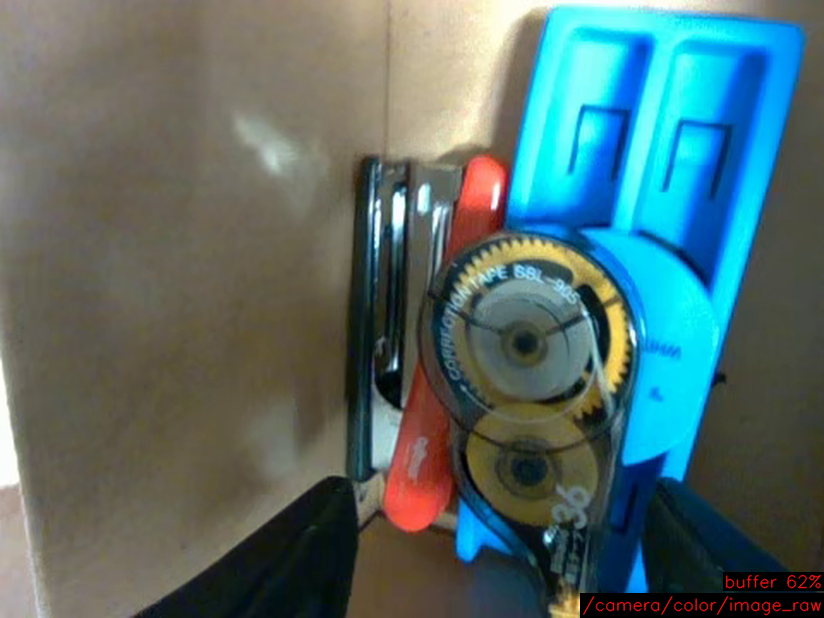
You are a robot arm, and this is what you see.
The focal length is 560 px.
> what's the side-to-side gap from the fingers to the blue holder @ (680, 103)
40 mm to the right
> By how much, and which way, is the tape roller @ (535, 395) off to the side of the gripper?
9 mm to the right
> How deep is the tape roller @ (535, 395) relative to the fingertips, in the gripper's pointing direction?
24 mm
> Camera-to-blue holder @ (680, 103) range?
116 mm
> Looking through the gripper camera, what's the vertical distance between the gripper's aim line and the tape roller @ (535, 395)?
6 mm up
